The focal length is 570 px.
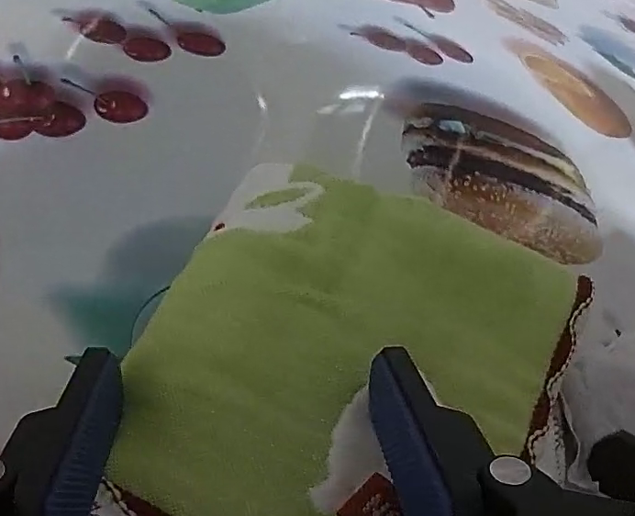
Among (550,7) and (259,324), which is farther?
(550,7)

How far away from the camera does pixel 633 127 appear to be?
30.5cm

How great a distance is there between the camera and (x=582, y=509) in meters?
0.08

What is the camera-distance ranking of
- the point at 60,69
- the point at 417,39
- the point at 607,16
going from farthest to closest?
1. the point at 607,16
2. the point at 417,39
3. the point at 60,69

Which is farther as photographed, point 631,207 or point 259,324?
point 631,207

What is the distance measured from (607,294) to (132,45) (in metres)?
0.21

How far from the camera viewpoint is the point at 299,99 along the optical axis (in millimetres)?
218

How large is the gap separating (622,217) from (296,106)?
0.517 ft

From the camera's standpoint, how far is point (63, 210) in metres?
0.15

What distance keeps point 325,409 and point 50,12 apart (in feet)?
0.66

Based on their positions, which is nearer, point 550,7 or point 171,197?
point 171,197

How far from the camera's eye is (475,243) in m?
0.15

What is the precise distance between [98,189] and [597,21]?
45.1cm

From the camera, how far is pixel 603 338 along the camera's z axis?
0.18m

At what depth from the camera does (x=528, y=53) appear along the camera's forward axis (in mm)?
318

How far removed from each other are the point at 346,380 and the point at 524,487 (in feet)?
0.18

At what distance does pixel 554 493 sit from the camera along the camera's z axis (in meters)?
0.07

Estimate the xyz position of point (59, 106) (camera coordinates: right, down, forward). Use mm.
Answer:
(-88, -51, 174)

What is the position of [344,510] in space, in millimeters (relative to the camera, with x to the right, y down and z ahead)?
(7, 50, 106)

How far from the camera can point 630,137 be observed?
294 millimetres

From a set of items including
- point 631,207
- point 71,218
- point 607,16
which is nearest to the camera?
point 71,218

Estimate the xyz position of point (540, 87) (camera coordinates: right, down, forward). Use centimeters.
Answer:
(12.8, -9.2, 29.2)

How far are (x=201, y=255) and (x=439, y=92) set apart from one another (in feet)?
0.53
